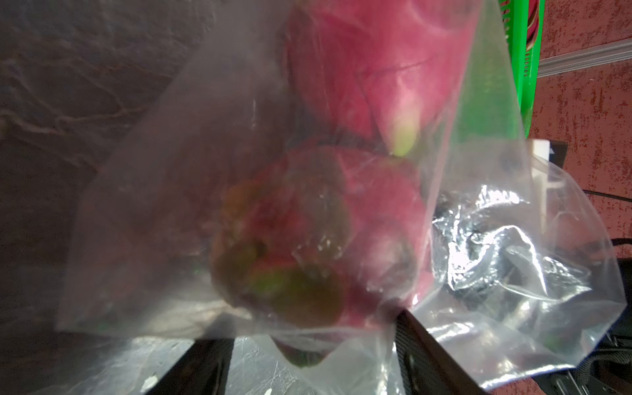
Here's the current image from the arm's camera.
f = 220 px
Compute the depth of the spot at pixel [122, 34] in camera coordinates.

8.6 centimeters

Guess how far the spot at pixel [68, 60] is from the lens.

7.7 centimeters

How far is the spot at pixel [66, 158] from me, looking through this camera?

7.8 centimeters

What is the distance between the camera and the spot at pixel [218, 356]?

8.0 centimeters

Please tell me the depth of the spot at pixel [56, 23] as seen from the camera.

7.4 centimeters

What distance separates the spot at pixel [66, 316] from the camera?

8.2 centimeters

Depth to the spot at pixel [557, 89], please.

62.1 centimeters

